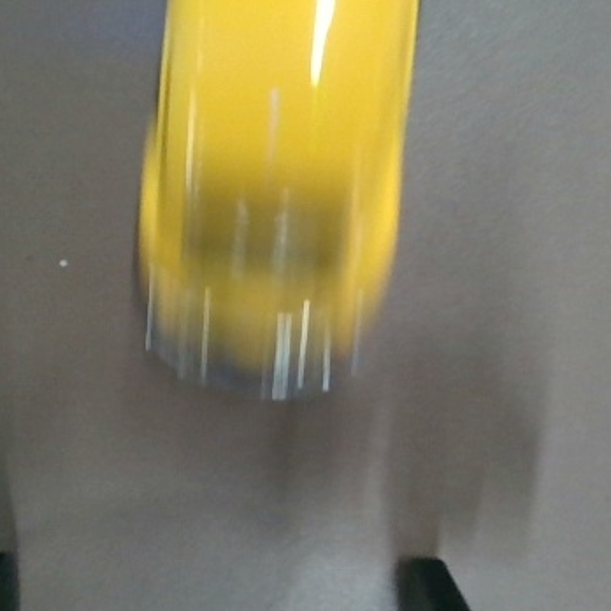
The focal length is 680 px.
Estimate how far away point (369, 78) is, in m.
0.116
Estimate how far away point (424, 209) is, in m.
0.137
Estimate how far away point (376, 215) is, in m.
0.124
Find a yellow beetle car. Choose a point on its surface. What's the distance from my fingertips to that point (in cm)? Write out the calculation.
Where the fingertips would meet: pixel (217, 573), depth ≈ 16.4 cm
Yellow beetle car: pixel (271, 181), depth ≈ 11.7 cm
Forward = object depth − fingertip depth = 11.7 − 16.4 = -4.7 cm
Right of the fingertips ≈ 1.2 cm
Down from the fingertips ≈ -8.5 cm
Distance = √(forward² + right² + down²) = √((-4.7)² + 1.2² + (-8.5)²) = 9.8 cm
